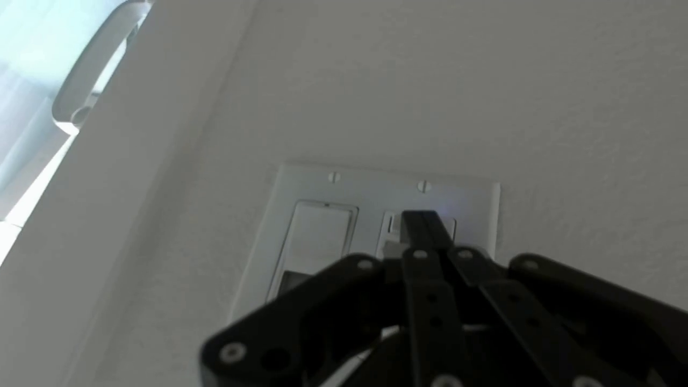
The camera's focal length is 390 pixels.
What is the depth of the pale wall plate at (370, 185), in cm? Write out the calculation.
Physical size ≈ 12.2 cm
Edge pixels: (254, 244), (495, 181)
Size in pixels = √((495 − 254)² + (244 − 181)²) = 249 px
Depth = focal length × physical size / size in pixels = 390 × 12.2 / 249 = 19.1 cm
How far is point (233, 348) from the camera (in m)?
0.086
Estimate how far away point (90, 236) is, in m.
0.219
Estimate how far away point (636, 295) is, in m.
0.106
